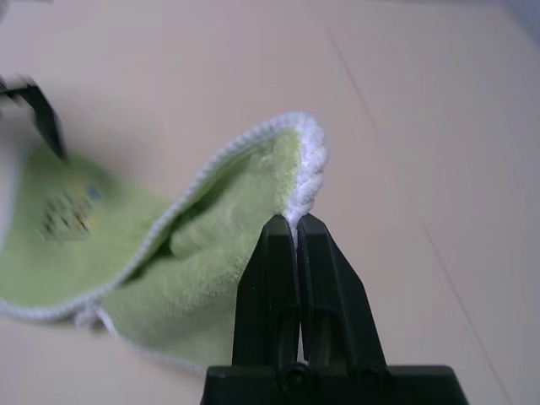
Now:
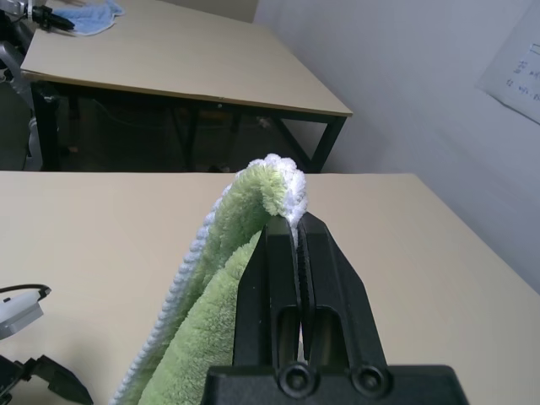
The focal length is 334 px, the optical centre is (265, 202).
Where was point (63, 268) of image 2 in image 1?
[82, 41]
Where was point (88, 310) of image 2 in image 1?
[111, 84]
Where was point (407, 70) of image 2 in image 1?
out of view
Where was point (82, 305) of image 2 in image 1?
[104, 79]
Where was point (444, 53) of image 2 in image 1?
out of view
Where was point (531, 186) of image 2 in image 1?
out of view
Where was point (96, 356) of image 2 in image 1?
[122, 127]
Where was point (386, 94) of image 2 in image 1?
out of view
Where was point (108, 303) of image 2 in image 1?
[132, 80]
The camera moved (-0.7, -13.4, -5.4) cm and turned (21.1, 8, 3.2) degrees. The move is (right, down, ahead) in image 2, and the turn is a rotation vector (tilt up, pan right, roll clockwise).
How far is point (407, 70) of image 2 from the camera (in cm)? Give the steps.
Same point in image 1: out of view, so can't triangulate
Depth by eye: about 140.3 cm
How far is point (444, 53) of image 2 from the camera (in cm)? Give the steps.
Same point in image 1: out of view, so can't triangulate
Depth by eye: about 126.4 cm
